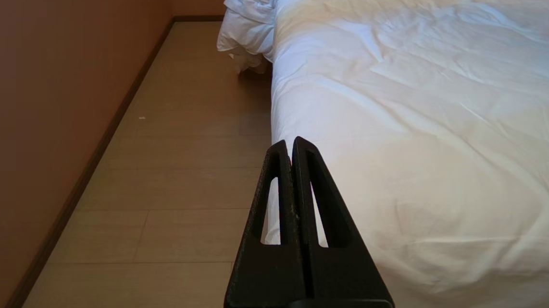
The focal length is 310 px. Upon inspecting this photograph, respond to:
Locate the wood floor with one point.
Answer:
[180,178]

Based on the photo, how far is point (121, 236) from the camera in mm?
1004

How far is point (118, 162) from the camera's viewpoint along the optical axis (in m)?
1.254

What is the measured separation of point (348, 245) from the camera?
0.089 meters

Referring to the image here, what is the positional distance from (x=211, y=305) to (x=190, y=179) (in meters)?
0.499

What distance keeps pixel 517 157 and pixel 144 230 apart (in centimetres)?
100.6

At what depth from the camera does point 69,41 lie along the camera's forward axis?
110.9 cm

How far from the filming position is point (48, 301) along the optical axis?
85.1 centimetres

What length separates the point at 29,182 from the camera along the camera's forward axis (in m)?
0.895

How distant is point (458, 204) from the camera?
1.208 feet

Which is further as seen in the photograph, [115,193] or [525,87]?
[115,193]

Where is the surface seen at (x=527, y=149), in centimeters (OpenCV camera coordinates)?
(33.7, -0.6, 42.4)

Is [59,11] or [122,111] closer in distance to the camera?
[59,11]

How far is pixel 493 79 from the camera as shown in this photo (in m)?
0.569

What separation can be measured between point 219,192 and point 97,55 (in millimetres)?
802

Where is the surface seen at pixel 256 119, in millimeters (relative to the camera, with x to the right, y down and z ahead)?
(-86, -160, 1458)

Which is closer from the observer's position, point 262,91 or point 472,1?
point 472,1

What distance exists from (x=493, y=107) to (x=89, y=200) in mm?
1224
